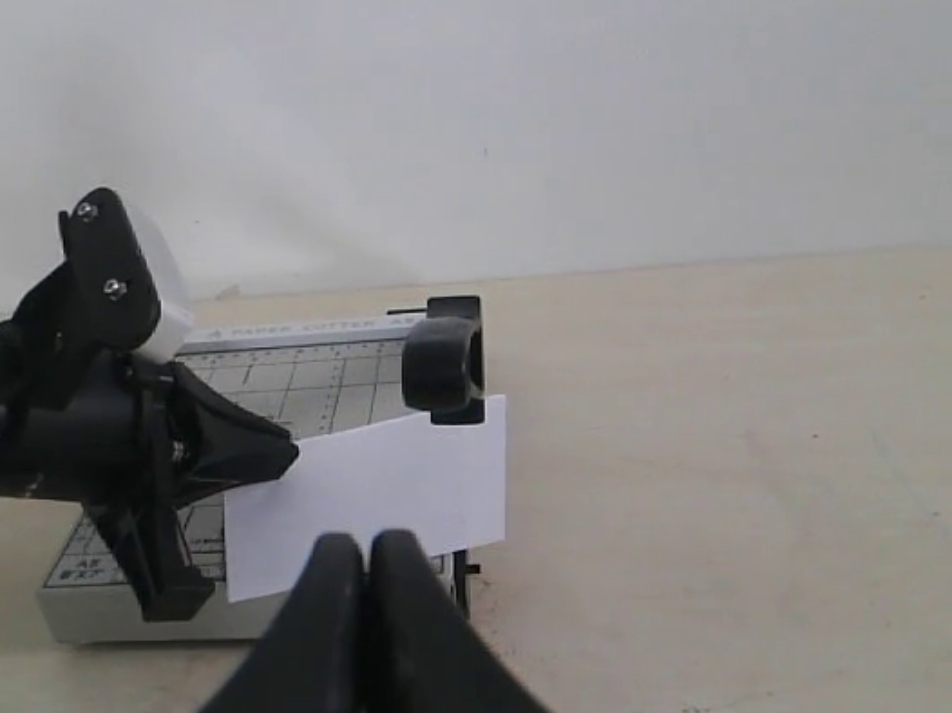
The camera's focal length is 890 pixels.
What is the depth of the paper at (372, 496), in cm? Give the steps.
Physical size: about 11.7 cm
Endpoints: (224, 531), (504, 466)
Size in the image = sqrt((504 - 224)^2 + (531 - 466)^2) = 287 px
Distance = focal length * physical size / size in the image = 890 * 11.7 / 287 = 36.3 cm
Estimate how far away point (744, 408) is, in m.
0.500
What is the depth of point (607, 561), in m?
0.408
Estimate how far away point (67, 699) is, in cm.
38.0
